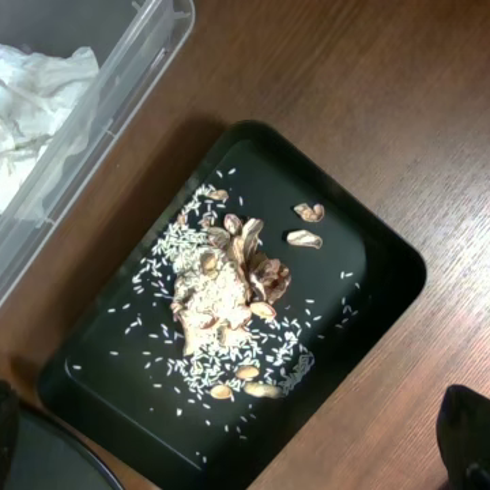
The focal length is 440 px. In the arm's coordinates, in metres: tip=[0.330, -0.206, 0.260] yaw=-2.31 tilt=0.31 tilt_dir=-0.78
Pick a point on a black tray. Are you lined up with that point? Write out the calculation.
Black tray: at (97, 389)
Where the gripper would land: (223, 247)
Gap right in the image ≈ -0.108 m
Gap up in the image ≈ -0.124 m
Image right, in the arm's axes = (cos(yaw), sin(yaw)) = (cos(-2.31), sin(-2.31)) = (-0.674, -0.739)
Image up, in the arm's axes = (-sin(yaw), cos(yaw)) = (0.739, -0.674)
Move = gap right × image right + gap up × image up = -0.108 × (-0.674, -0.739) + (-0.124) × (0.739, -0.674) = (-0.019, 0.163) m
Goal = tip + move = (0.330, -0.206) + (-0.019, 0.163) = (0.311, -0.043) m
Length of the move = √((-0.019)² + 0.163²) = 0.164 m
Lined up (within 0.02 m)? 0.164 ≥ 0.02, so no
